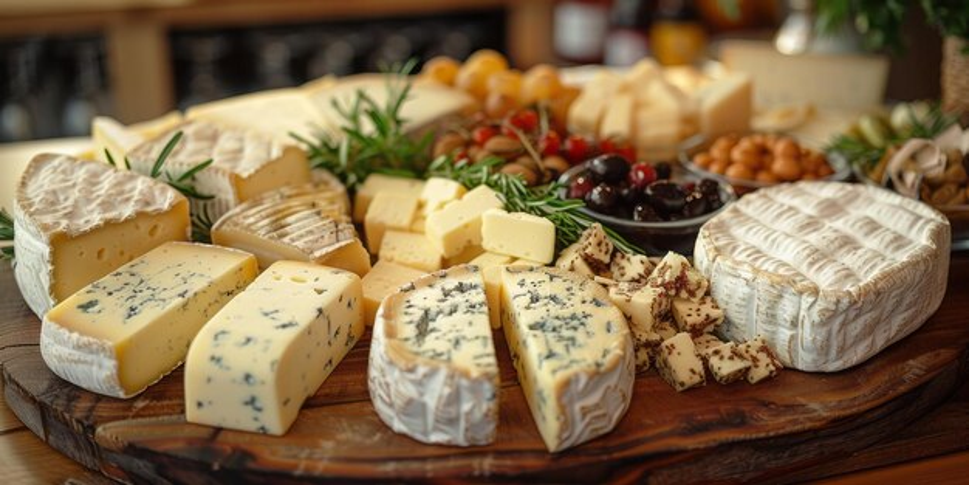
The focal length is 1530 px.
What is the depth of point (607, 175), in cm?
86.5
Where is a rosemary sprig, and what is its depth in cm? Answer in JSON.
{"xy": [527, 199], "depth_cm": 85.3}
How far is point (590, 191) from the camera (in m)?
0.861
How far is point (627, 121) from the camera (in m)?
0.996
